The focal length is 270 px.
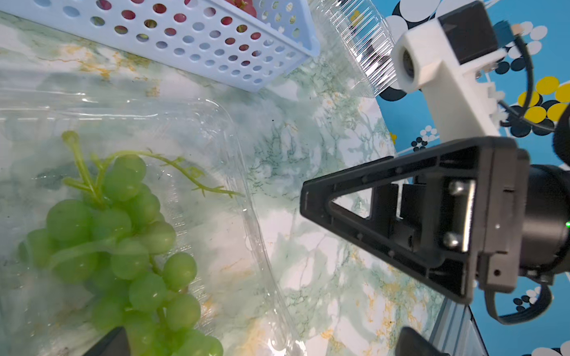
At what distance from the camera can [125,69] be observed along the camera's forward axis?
0.206m

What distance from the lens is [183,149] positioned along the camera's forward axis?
224 mm

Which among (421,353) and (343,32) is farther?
(343,32)

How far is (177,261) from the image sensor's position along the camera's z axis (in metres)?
0.152

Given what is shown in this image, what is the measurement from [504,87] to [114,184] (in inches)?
26.63

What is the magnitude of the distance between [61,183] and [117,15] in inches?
4.31

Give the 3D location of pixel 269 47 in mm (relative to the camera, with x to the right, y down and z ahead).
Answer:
(-15, -106, 242)

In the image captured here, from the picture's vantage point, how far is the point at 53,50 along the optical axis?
17.0 centimetres

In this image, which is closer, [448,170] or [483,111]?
[448,170]

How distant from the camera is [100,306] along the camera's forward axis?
0.133 metres

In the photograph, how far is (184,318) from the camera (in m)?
0.141

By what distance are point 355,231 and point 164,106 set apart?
17.8 centimetres

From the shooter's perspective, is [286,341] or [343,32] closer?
[286,341]

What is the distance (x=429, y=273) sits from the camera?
5.04 inches

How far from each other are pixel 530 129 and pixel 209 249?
2.045ft

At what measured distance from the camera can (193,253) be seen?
0.201 metres

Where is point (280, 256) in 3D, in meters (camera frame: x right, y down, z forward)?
(-0.005, 0.072, 0.269)
